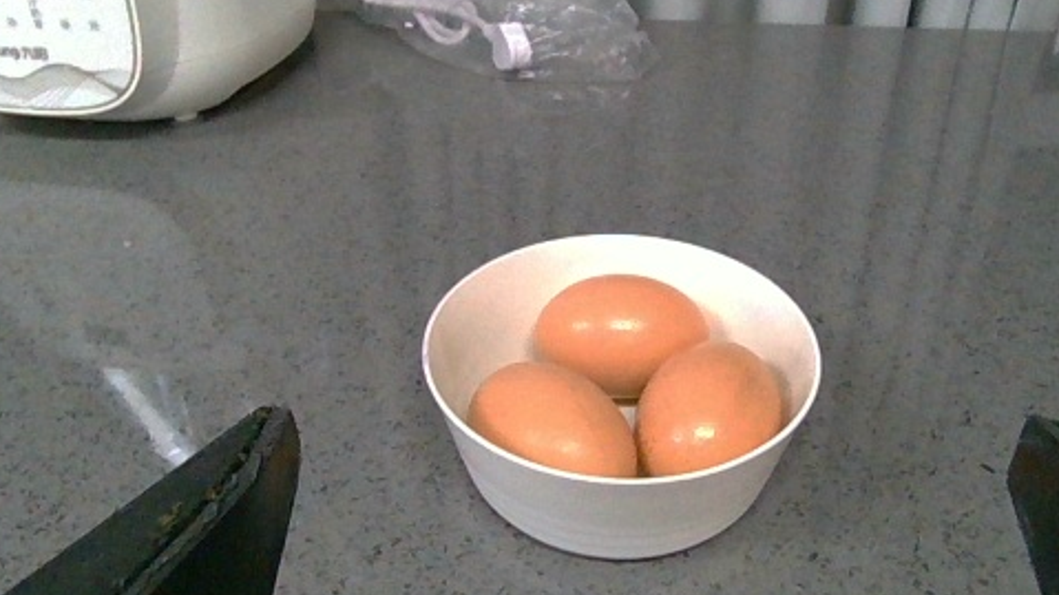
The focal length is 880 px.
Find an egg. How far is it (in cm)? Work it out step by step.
Position in the image: (713, 403)
Edges: (638, 422), (779, 387)
Span in the image = sqrt((779 - 638)^2 + (422 - 387)^2) = 145 px
Actual span ≈ 4.4 cm
Distance from the camera = focal length * actual span / span in the image = 880 * 4.4 / 145 = 26.7 cm
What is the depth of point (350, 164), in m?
0.478
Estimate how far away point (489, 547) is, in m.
0.255
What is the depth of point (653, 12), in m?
0.725
